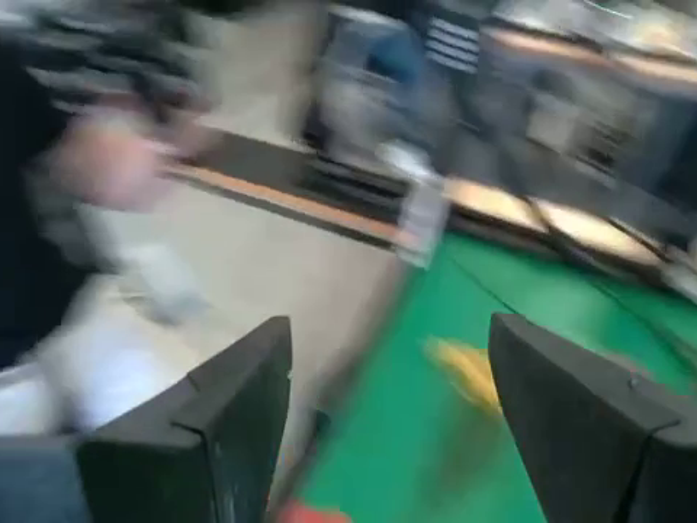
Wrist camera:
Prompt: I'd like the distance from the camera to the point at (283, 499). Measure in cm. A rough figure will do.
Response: 47

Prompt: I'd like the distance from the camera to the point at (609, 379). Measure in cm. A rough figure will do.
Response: 7

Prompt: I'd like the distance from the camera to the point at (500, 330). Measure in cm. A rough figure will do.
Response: 10

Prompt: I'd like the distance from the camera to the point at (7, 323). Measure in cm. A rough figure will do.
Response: 67

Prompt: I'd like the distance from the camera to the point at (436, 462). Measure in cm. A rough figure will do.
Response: 52

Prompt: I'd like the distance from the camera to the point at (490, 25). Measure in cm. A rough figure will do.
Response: 63

